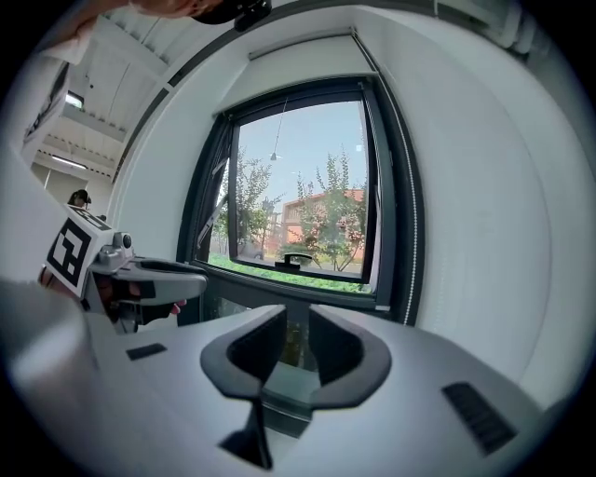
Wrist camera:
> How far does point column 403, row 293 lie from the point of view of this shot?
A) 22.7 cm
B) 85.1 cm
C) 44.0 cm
A
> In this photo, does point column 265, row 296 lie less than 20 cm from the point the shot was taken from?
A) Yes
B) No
B
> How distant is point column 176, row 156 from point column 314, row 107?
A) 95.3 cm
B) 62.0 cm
B
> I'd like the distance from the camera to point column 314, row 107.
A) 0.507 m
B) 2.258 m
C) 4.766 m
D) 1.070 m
A
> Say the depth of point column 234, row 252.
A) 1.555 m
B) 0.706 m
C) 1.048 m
B
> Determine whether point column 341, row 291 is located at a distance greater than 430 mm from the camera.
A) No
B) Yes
A
